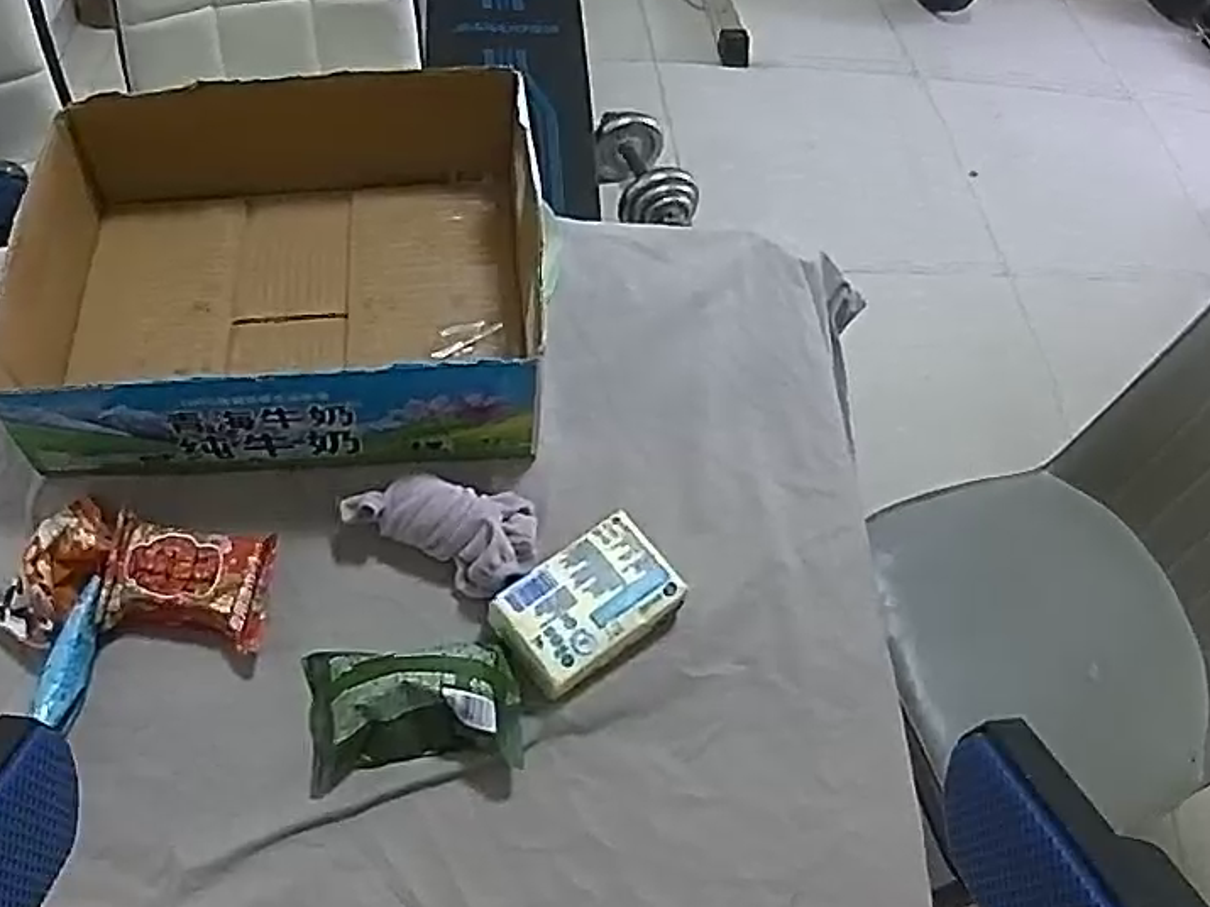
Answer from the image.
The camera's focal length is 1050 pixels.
Shove the pale tissue pack toward the long blue packet located at (66, 676): does it go left or right in this picture? Answer in JSON.
=> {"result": "left"}
Suppose a hand passes sideways just in front of the lens, blocking the pale tissue pack later than the long blue packet located at (66, 676). From which side, left or right, did it enter? Answer in JSON.
=> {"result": "left"}
If this photo were placed immediately to the right of another photo, would the red snack packet located at (190, 582) be closer to the join than to this photo's outer edge? Answer in JSON.
=> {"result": "yes"}
Suppose the orange packet located at (46, 574) is centered in the frame; which way should the camera turn to center the green packet located at (410, 709) instead, right or left? Answer in JSON.
=> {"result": "right"}
